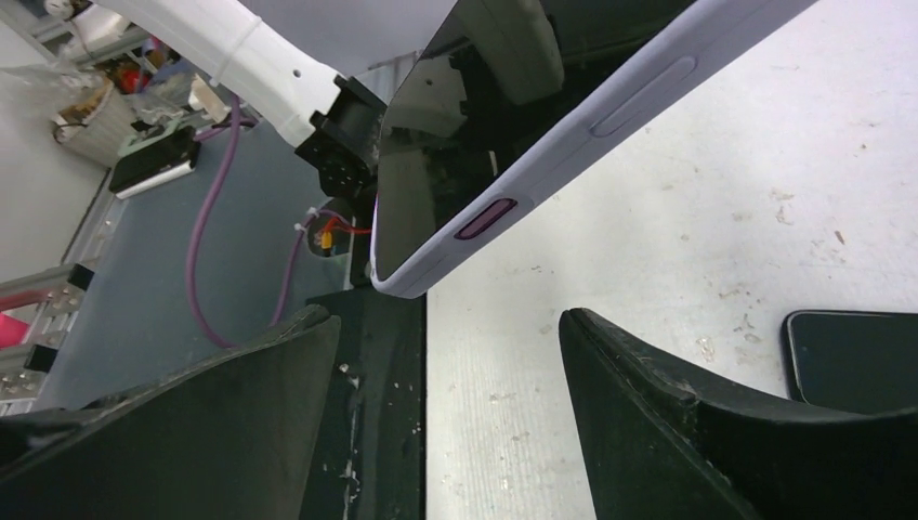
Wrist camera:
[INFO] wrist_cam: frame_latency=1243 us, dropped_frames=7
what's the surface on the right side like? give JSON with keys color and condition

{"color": "white", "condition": "scuffed and marked"}

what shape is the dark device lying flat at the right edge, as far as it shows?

flat rectangle, rounded corners

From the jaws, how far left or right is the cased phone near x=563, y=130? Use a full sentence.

The left/right displacement of the cased phone near x=563, y=130 relative to the tool tip is 0.021m to the right.

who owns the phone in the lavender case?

Can't tell who owns it from the photo.

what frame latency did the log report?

1243 us

